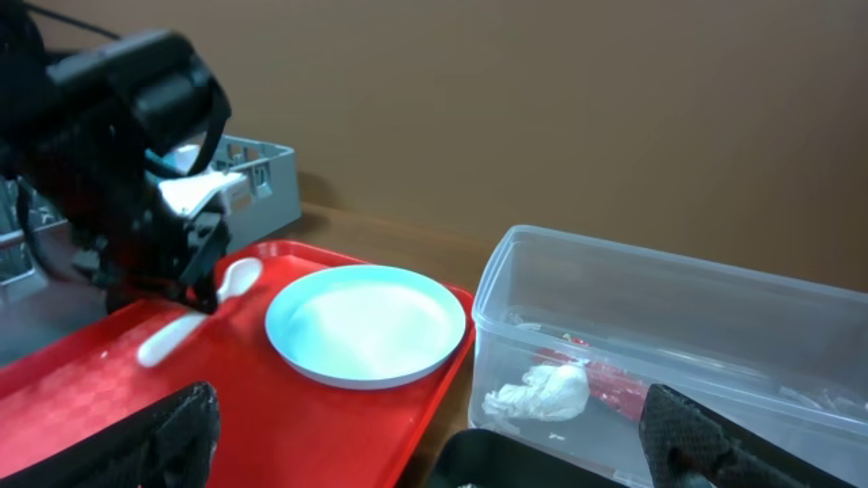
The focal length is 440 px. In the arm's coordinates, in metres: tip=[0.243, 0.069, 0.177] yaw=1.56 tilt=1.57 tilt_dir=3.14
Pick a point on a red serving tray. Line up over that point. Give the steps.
Red serving tray: pixel (315, 434)
Where the gripper would land: below the picture
Gap right in the picture ≈ -0.065 m
Gap up in the picture ≈ 0.149 m
Picture right, in the arm's axes = (cos(yaw), sin(yaw)) = (cos(1.56), sin(1.56)) = (0.011, 1.000)
Picture up, in the arm's axes = (-sin(yaw), cos(yaw)) = (-1.000, 0.011)
Move = gap right · picture right + gap up · picture up = -0.065 · (0.011, 1.000) + 0.149 · (-1.000, 0.011) = (-0.150, -0.063) m
New position = tip + move = (0.243, 0.069) + (-0.150, -0.063) = (0.093, 0.006) m
Length of the move = √((-0.150)² + (-0.063)²) = 0.163 m
Lined up before the move (within 0.02 m)? 0.163 ≥ 0.02, so no
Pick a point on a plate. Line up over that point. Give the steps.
Plate: pixel (366, 320)
Where the gripper would land: below the picture
Gap right in the picture ≈ -0.048 m
Gap up in the picture ≈ 0.285 m
Picture right, in the arm's axes = (cos(yaw), sin(yaw)) = (cos(1.56), sin(1.56)) = (0.011, 1.000)
Picture up, in the arm's axes = (-sin(yaw), cos(yaw)) = (-1.000, 0.011)
Move = gap right · picture right + gap up · picture up = -0.048 · (0.011, 1.000) + 0.285 · (-1.000, 0.011) = (-0.286, -0.045) m
New position = tip + move = (0.243, 0.069) + (-0.286, -0.045) = (-0.043, 0.024) m
Length of the move = √((-0.286)² + (-0.045)²) = 0.290 m
Lined up before the move (within 0.02 m)? 0.290 ≥ 0.02, so no
